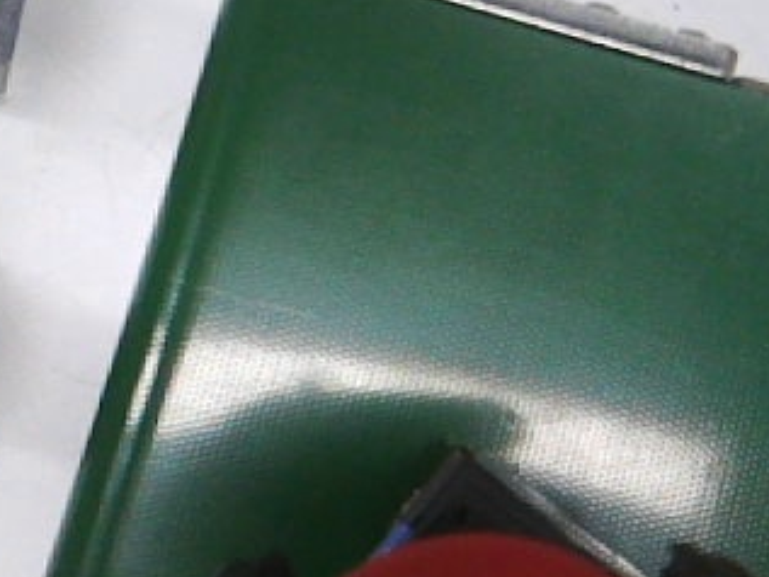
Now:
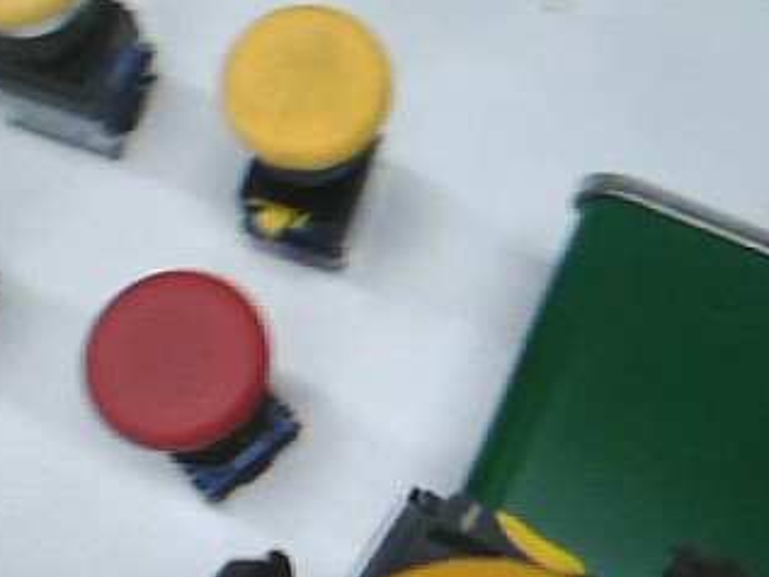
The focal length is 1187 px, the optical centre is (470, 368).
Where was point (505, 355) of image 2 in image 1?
hidden
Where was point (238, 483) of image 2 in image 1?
out of view
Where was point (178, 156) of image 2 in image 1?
out of view
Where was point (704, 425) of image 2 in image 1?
[424, 278]
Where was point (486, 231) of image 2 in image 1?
[192, 17]
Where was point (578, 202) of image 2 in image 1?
out of view
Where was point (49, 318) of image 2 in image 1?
out of view
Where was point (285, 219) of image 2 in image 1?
out of view
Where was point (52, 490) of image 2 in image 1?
out of view
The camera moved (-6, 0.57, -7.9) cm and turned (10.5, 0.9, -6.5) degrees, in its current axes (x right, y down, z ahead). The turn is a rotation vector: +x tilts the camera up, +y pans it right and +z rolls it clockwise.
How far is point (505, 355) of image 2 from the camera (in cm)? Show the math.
In image 1: hidden, so can't triangulate
Estimated depth ≈ 32.6 cm
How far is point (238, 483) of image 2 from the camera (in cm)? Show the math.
In image 1: out of view, so can't triangulate
Estimated depth ≈ 30.3 cm
